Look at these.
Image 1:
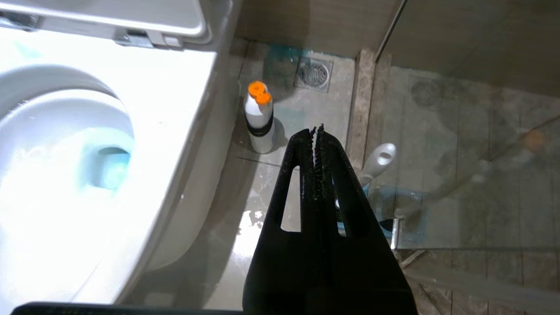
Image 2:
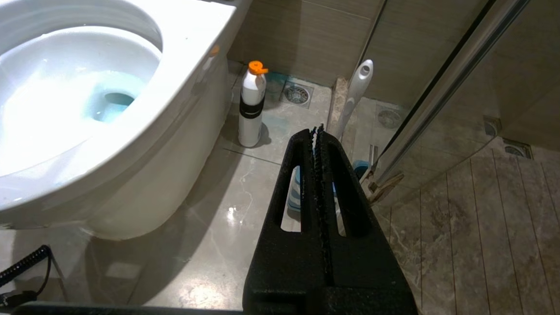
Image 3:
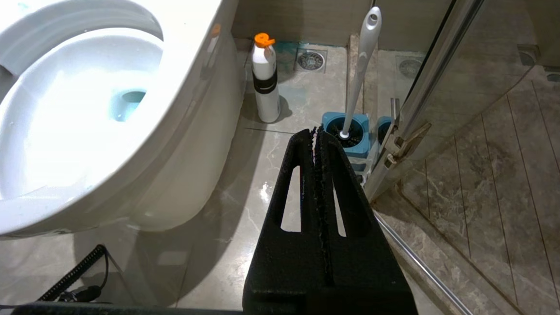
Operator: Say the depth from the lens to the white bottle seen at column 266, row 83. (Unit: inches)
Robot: Roughly 29.2 inches.
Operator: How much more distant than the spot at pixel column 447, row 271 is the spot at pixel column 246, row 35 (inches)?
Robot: Roughly 16.0 inches.
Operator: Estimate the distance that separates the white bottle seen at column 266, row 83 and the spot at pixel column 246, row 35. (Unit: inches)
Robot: Roughly 15.4 inches.
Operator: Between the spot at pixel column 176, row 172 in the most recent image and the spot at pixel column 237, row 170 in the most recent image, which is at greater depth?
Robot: The spot at pixel column 237, row 170 in the most recent image.
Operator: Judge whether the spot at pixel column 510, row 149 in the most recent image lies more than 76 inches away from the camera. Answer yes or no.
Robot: No.
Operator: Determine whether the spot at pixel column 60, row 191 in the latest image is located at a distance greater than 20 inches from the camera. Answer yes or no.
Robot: No.
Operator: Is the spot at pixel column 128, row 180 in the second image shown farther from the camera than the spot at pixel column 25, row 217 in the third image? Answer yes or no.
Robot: Yes.
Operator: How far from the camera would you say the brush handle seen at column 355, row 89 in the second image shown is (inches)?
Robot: Roughly 19.3 inches.
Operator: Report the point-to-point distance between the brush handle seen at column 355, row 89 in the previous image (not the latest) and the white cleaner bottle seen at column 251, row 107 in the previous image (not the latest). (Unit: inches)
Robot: Roughly 12.7 inches.
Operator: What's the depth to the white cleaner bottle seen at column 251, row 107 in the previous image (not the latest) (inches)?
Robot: Roughly 29.6 inches.
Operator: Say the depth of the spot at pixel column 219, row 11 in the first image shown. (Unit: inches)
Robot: Roughly 17.2 inches.
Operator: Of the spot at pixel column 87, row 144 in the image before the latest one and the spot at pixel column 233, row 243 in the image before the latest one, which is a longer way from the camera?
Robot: The spot at pixel column 233, row 243 in the image before the latest one.
